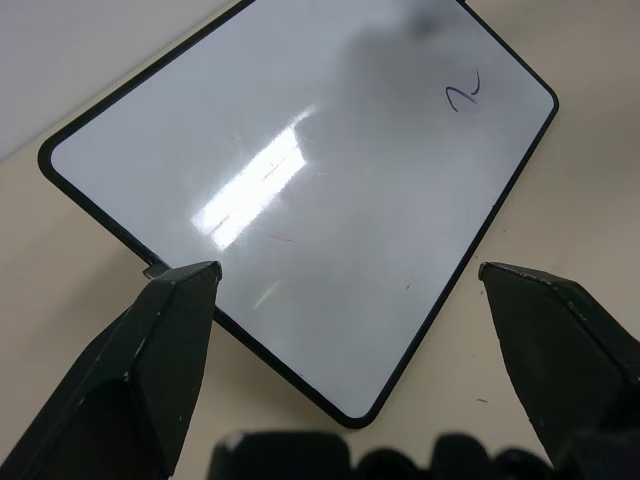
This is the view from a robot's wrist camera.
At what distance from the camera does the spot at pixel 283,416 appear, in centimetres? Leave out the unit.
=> 19.5
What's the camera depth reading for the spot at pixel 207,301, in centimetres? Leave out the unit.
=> 9.7
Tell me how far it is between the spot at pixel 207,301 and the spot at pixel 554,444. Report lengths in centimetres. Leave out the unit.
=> 7.9
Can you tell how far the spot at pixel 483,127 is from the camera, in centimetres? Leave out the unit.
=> 25.7
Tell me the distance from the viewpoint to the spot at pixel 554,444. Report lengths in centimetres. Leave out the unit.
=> 7.3
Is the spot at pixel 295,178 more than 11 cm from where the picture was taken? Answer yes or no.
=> yes
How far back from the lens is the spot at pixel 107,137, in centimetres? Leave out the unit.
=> 17.4
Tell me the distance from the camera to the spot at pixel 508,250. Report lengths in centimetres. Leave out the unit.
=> 23.1
